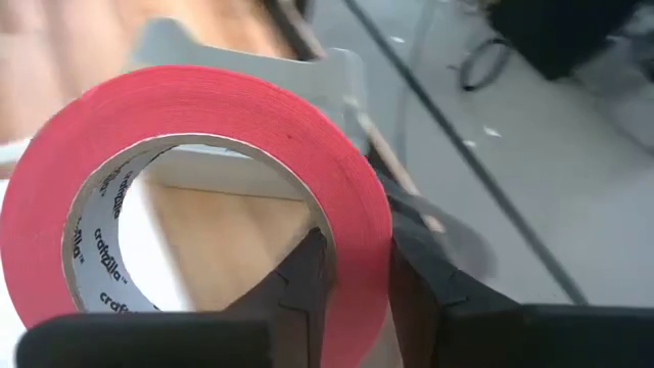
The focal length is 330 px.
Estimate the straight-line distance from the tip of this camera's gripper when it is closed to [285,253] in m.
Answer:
0.21

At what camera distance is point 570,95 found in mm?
1947

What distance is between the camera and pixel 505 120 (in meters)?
1.73

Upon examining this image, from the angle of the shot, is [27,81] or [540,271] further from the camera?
[540,271]

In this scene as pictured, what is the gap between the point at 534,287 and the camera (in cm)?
130.7

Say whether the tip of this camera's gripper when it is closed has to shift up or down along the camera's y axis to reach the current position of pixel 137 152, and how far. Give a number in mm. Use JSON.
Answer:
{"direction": "up", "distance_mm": 28}

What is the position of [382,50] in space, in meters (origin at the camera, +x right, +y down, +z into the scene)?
(0.312, -0.726, 1.774)

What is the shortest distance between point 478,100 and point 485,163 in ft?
1.31

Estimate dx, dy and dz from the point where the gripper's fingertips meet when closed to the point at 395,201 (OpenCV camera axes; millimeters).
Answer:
(48, -6, 163)

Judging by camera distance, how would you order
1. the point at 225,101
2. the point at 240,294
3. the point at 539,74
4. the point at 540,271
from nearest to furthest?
the point at 225,101, the point at 240,294, the point at 540,271, the point at 539,74

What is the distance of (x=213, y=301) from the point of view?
27.2cm

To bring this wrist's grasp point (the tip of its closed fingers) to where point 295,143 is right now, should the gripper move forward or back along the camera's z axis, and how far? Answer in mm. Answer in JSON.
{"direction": "back", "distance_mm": 17}

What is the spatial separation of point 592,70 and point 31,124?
278.1cm

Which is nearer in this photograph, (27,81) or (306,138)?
(306,138)

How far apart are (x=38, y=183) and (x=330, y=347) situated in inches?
3.77

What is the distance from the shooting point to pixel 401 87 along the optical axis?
1668 millimetres

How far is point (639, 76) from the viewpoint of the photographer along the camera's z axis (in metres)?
2.19

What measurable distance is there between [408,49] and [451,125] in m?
0.53

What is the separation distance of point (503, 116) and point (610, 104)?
83.9cm

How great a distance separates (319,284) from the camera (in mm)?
75

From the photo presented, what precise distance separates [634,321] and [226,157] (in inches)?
9.53

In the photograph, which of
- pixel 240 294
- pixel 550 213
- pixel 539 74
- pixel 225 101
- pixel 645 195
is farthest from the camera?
pixel 539 74

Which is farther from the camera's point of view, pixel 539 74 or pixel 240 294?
pixel 539 74

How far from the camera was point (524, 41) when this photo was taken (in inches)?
77.53

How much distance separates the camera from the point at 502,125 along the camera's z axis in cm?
170.0

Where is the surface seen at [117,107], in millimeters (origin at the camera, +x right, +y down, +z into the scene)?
(-56, -21, 89)

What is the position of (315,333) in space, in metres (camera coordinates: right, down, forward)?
(-0.002, 0.033, 0.073)
